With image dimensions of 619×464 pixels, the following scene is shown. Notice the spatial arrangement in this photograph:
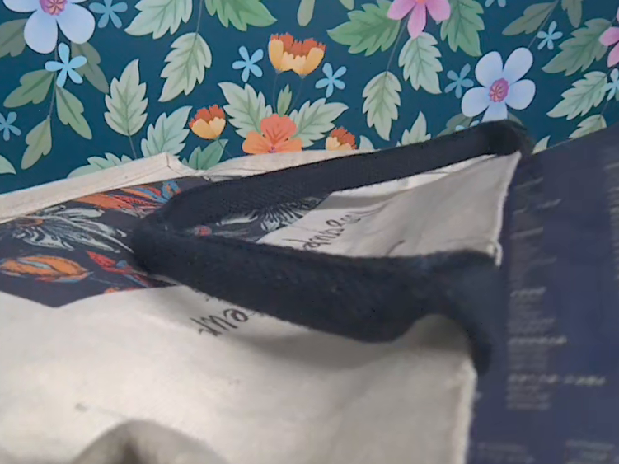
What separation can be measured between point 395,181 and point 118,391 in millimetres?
170

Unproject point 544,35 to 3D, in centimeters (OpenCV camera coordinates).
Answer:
(24.5, -19.5, 68.6)

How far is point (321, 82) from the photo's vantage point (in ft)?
2.041

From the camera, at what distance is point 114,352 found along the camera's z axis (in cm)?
11.8

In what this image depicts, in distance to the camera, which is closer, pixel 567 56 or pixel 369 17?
pixel 369 17

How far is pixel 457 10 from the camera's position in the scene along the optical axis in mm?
642

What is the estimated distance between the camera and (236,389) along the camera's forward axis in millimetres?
116

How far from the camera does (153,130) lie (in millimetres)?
579

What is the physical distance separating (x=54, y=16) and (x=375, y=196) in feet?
1.365

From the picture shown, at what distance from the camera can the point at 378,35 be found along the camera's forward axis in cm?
62.5

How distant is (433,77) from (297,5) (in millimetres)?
176

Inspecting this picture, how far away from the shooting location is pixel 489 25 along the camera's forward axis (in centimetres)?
66.1

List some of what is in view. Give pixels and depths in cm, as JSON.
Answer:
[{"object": "cloth", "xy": [35, 406], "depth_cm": 9.3}]

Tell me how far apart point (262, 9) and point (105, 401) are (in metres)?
0.528

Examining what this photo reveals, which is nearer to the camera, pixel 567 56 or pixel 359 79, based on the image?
pixel 359 79

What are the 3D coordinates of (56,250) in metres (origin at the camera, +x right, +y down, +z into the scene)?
(-0.079, 0.005, 0.162)

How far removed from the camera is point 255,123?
61.4 centimetres
